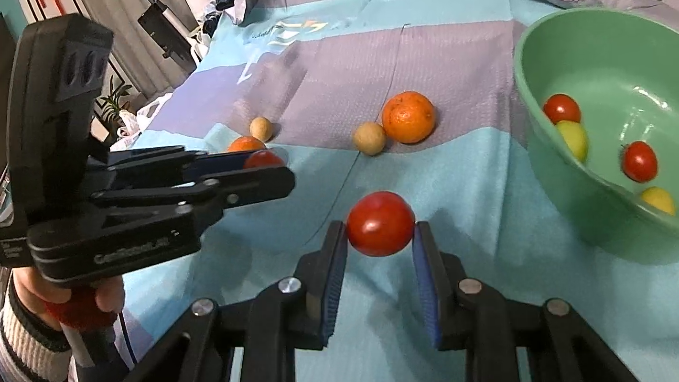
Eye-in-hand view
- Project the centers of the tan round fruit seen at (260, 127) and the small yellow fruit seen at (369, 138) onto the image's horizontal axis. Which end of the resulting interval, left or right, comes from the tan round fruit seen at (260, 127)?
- Left
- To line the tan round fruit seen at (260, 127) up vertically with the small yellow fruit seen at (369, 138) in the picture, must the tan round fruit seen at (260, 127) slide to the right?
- Yes
